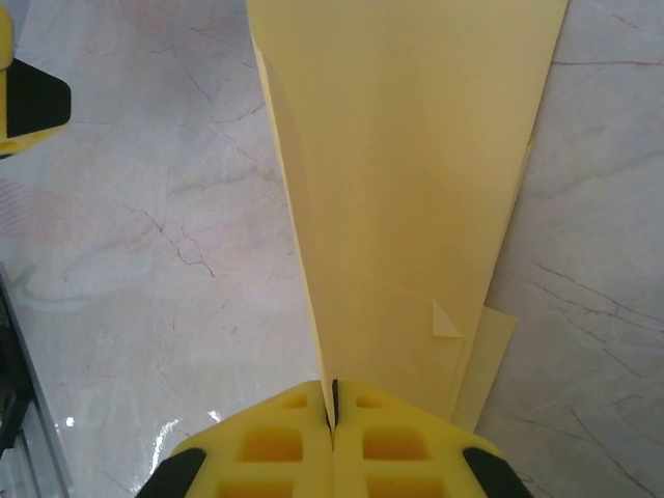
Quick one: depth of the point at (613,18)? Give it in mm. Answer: 92 millimeters.
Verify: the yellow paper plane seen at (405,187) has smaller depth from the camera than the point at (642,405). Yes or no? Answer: No.
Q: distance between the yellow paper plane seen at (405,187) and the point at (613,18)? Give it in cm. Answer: 6.0 centimeters.
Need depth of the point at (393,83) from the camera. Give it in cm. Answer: 12.2 centimeters.
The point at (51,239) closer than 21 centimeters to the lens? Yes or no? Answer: No.
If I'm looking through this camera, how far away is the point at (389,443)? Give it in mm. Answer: 70 millimeters.
